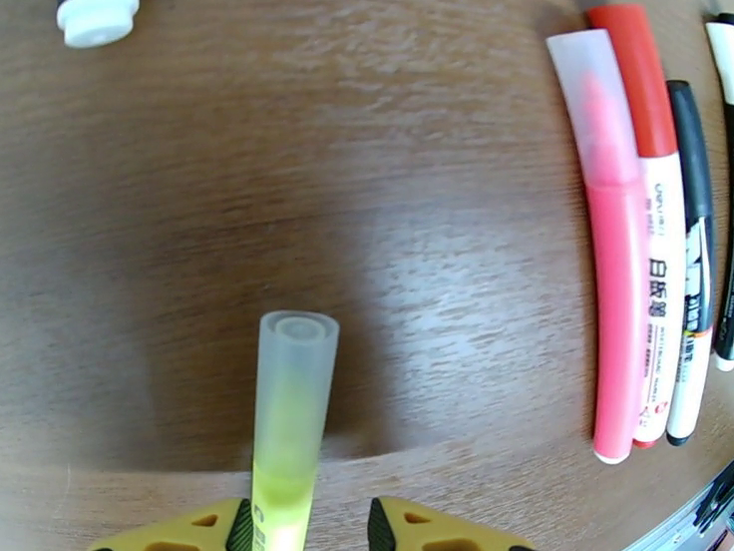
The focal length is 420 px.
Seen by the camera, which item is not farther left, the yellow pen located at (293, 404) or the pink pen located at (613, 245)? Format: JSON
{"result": "the pink pen"}
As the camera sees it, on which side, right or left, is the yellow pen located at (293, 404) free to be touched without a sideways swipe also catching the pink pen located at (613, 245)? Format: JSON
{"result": "left"}
